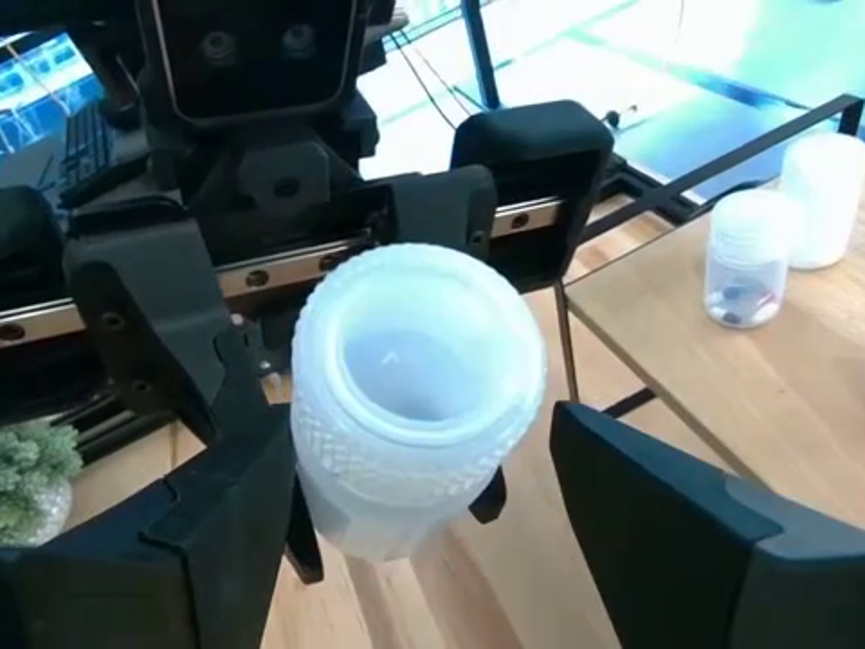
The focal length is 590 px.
> The white bottle seen at (826,159) right of the gripper?
yes
> Distance the end effector must still advance to draw even with the white bottle seen at (826,159)? Use a full sentence.
The axial distance from the jaws to the white bottle seen at (826,159) is 180 mm.
